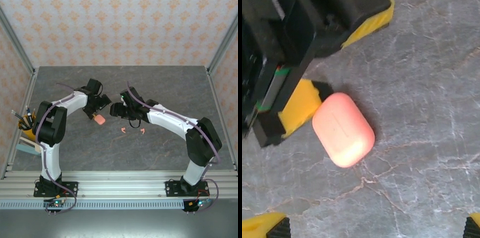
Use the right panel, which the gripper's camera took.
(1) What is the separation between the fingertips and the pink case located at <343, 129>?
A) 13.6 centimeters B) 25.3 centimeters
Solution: A)
